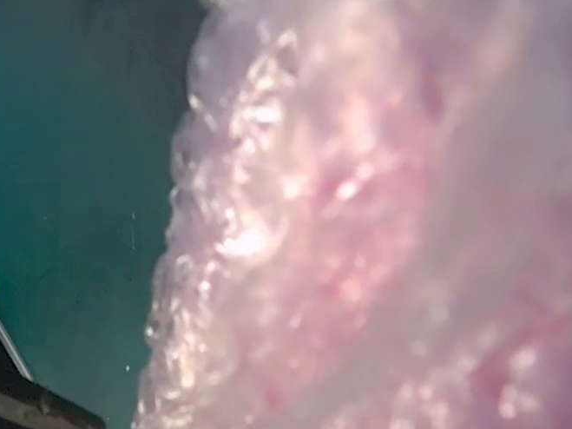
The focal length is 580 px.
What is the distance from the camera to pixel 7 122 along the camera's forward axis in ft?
0.95

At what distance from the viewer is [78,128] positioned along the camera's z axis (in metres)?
0.24

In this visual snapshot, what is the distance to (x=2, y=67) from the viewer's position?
0.930 feet

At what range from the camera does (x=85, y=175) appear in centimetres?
24.6

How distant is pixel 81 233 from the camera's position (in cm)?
25.9
